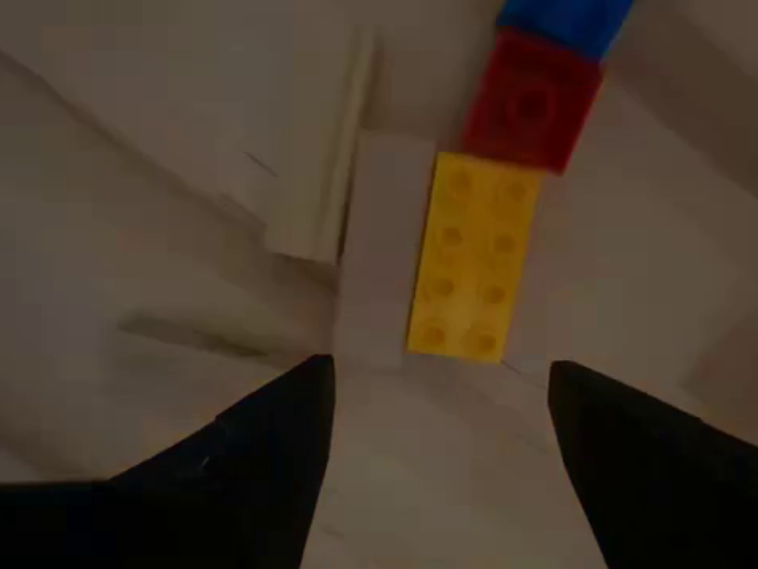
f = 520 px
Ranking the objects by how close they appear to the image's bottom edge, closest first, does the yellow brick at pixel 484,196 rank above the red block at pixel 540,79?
yes

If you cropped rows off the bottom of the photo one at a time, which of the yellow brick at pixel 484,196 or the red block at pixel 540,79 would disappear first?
the yellow brick

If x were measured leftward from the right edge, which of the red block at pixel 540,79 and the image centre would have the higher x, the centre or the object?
the centre

